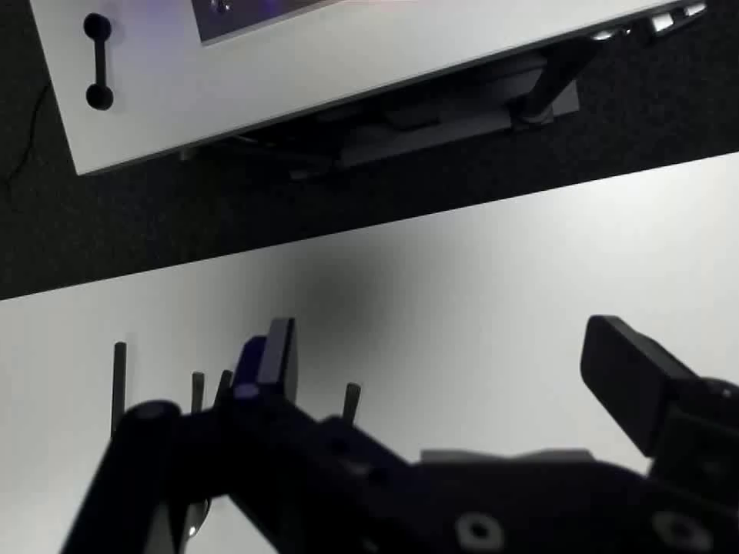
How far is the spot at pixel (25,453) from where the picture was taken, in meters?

About 0.615 m

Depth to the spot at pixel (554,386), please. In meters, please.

About 0.481 m

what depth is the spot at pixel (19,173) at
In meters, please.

About 1.502 m

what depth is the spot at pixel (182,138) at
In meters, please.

About 0.511 m

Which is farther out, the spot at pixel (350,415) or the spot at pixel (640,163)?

The spot at pixel (640,163)

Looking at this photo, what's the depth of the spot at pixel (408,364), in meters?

About 0.505 m

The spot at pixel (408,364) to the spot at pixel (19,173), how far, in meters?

About 1.518 m

